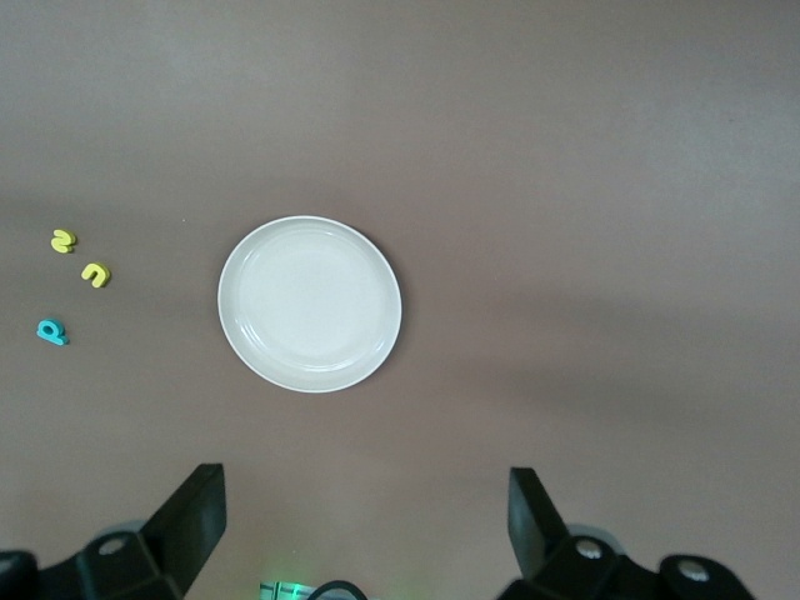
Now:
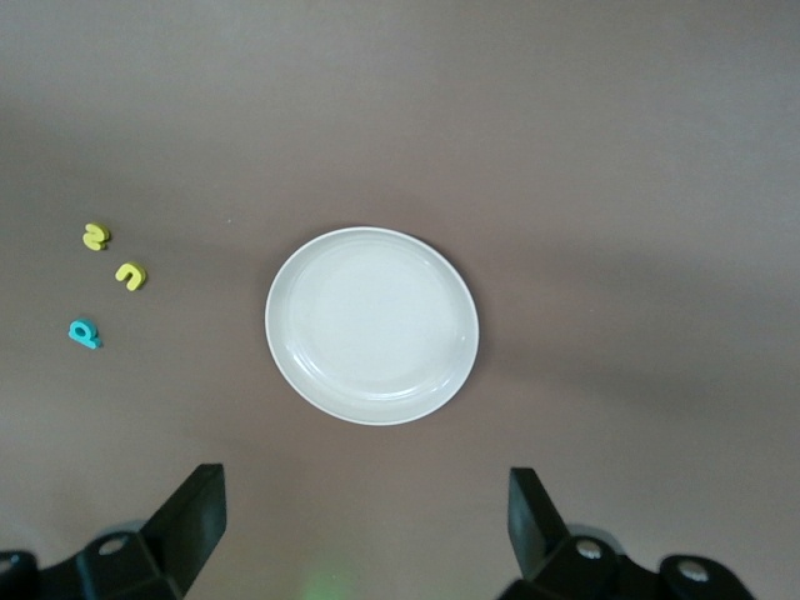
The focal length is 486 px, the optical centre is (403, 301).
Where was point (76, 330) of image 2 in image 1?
[44, 329]
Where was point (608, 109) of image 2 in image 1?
[489, 111]
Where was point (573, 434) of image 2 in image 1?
[493, 390]
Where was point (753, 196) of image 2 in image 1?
[609, 176]
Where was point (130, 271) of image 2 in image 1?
[95, 270]
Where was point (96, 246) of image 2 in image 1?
[64, 249]
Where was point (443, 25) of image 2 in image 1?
[353, 50]
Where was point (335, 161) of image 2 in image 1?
[273, 164]
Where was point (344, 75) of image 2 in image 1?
[276, 93]
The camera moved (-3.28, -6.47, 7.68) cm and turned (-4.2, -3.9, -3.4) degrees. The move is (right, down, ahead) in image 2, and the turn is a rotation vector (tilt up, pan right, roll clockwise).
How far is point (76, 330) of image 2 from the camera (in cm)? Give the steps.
Match in image 1: (44, 329)
Lens distortion: small
Corrected for the turn = (44, 329) rotated by (4.2, 3.9, 3.4) degrees = (93, 273)
Disparity in y = 273 − 330 = -57 px
Pixels from centre = 273 − 301 = -28 px
Depth = (focal length × move down − pixels from centre × move ahead) ÷ disparity = (486 × (-6.47) − (-28) × 7.68) ÷ (-57) = (-3144.42 − (-215.04)) ÷ (-57) = -2929.38 ÷ (-57) = 51.4 cm
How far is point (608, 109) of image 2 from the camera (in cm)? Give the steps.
Match in image 1: (489, 111)
Lens distortion: small
Corrected for the turn = (489, 111) rotated by (4.2, 3.9, 3.4) degrees = (540, 72)
Disparity in x = 540 − 608 = -68 px
Pixels from centre = 540 − 403 = 137 px
Depth = (focal length × move right − pixels from centre × move ahead) ÷ disparity = (486 × (-3.28) − 137 × 7.68) ÷ (-68) = (-1594.08 − 1052.16) ÷ (-68) = -2646.24 ÷ (-68) = 38.9 cm
